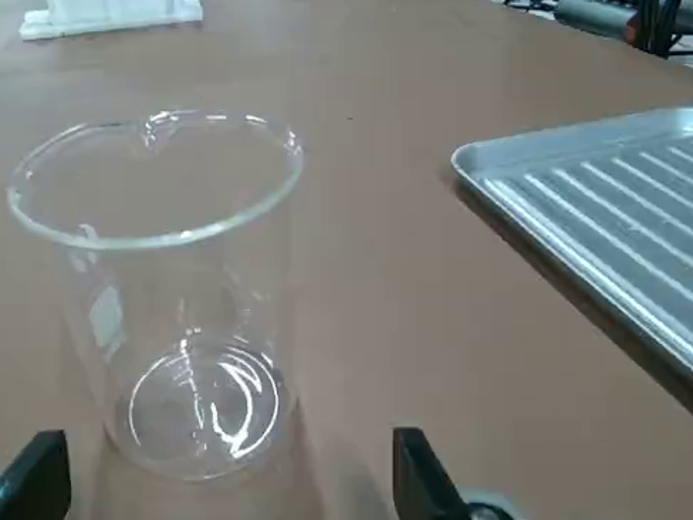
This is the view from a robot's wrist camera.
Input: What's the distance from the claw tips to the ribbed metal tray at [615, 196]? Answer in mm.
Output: 255 mm
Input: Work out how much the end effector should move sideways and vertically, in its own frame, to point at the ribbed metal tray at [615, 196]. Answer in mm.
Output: right: 198 mm, then up: 60 mm
